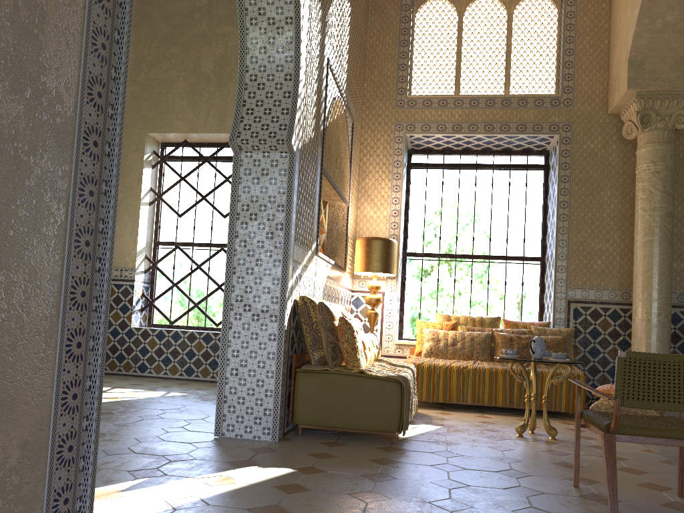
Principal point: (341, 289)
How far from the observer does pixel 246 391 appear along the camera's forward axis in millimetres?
6303

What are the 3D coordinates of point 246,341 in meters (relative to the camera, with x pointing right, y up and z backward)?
(-1.03, -0.56, -6.34)

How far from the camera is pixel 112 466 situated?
16.1 ft

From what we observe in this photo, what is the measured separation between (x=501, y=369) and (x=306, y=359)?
3.78 meters

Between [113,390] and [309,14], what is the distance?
648cm

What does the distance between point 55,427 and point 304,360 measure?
459 centimetres

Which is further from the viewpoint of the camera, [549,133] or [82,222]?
[549,133]

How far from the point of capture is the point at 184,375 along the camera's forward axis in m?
11.7

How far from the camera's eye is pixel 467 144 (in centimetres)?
1171

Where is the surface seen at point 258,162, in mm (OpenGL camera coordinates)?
(-915, 1385, -6454)

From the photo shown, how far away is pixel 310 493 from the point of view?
4.43 m

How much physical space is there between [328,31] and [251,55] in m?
1.90

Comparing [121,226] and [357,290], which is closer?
[357,290]

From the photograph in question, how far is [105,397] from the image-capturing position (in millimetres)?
8796

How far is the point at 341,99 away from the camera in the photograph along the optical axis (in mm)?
9080

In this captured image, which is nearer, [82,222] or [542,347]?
[82,222]

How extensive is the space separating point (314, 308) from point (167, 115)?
7218mm

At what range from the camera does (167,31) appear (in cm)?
1224

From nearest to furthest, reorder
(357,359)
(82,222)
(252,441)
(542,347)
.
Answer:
(82,222) → (252,441) → (357,359) → (542,347)

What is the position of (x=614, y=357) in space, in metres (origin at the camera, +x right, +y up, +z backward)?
(4.80, -1.20, -10.44)

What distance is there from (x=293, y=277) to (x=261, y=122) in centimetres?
172

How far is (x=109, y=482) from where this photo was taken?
444 centimetres

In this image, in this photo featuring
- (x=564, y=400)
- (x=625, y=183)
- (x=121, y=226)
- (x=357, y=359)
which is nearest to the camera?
(x=357, y=359)
